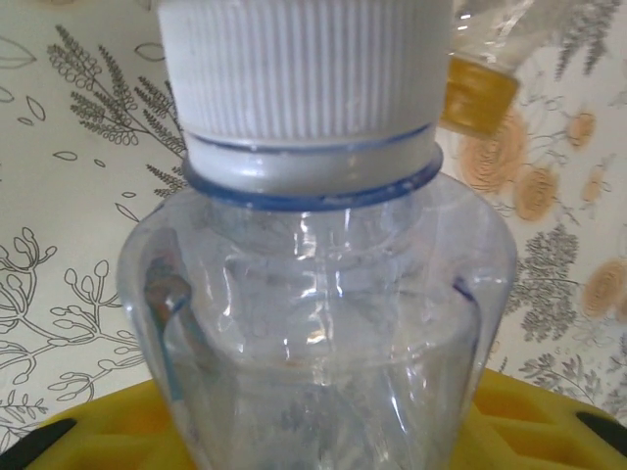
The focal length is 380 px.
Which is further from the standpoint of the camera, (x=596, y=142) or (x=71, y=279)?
(x=596, y=142)

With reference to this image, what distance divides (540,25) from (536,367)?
20.0cm

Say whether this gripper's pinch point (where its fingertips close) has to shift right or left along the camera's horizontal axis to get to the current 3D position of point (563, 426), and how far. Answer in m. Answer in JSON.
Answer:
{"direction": "right", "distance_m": 0.037}

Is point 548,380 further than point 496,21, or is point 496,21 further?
point 548,380

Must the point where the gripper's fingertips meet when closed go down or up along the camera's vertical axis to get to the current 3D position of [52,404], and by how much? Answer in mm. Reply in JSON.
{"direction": "down", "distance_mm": 27}

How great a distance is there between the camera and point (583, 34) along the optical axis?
173 mm

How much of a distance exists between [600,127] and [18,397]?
11.13 inches

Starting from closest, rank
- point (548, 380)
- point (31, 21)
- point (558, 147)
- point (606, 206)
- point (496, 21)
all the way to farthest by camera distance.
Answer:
point (31, 21) < point (496, 21) < point (558, 147) < point (606, 206) < point (548, 380)

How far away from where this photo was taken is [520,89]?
170 millimetres

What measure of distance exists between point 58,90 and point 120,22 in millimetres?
27

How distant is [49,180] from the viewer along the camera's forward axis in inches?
4.50

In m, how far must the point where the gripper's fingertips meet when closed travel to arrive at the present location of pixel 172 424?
0.04

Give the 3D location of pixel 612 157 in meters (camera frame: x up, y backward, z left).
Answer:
(0.043, -0.208, -0.163)

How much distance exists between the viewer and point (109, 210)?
4.84 inches

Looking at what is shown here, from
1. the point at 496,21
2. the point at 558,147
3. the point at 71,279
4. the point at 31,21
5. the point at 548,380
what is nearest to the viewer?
the point at 31,21

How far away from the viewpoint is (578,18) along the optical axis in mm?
169

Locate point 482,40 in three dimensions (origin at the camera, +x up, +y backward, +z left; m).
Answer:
(0.080, -0.155, -0.068)

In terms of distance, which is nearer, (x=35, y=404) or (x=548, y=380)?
(x=35, y=404)

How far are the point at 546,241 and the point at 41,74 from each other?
0.767 feet

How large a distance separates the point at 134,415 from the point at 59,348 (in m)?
0.08

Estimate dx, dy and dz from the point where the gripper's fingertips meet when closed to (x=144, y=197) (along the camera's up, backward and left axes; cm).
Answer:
(4.7, -3.2, 5.9)

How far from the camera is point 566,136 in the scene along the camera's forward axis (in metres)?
0.19

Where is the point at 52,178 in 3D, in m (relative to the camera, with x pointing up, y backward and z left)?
(0.017, -0.114, 0.080)

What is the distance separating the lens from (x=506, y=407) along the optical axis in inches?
2.79

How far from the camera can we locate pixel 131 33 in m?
0.11

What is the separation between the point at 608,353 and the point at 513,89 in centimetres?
25.7

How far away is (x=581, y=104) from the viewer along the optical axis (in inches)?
7.35
